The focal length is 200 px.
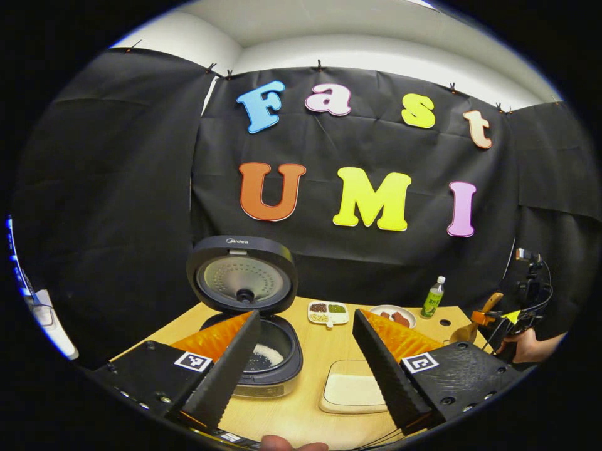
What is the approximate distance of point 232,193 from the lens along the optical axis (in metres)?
0.881

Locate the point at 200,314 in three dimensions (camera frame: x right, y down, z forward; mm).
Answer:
(-350, 338, 559)

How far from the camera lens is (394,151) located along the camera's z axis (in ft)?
2.480

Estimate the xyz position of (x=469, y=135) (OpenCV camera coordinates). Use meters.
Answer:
(0.844, -0.536, 0.647)

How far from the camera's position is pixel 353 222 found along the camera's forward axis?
84.0cm

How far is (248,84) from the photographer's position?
0.791 metres

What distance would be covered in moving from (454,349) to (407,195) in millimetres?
852

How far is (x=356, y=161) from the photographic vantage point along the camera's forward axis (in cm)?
80.6

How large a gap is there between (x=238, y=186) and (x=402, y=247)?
2.660 feet

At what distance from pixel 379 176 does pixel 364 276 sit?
508mm

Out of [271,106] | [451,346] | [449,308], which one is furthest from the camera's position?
[271,106]

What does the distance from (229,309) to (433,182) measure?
947 millimetres

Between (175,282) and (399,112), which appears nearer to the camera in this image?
(399,112)

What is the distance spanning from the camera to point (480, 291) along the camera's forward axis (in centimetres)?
63.1

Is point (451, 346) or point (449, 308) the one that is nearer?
point (451, 346)

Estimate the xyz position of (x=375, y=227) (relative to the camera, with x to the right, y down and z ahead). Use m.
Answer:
(0.322, 0.007, 0.827)

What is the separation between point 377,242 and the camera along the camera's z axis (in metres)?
0.831

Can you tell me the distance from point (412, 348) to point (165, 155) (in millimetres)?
1011

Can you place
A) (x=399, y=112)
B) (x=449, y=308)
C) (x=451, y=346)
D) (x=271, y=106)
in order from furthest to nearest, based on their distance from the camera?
1. (x=271, y=106)
2. (x=399, y=112)
3. (x=449, y=308)
4. (x=451, y=346)

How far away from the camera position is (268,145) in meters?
0.839

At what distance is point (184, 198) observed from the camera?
836mm

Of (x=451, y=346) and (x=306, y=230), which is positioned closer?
(x=451, y=346)

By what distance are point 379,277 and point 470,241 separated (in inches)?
19.64
